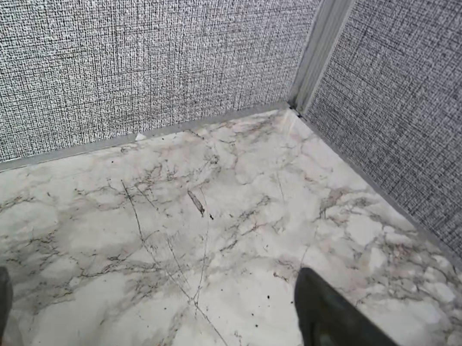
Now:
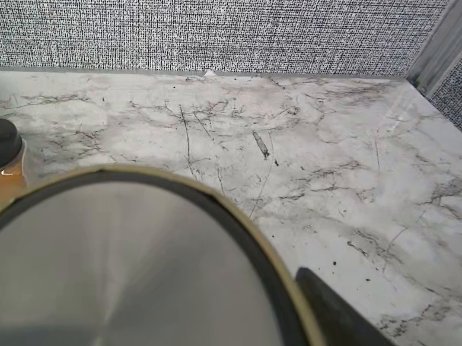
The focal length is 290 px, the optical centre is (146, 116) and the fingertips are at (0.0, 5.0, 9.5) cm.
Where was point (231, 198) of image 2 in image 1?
[183, 264]
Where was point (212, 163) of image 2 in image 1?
[162, 234]
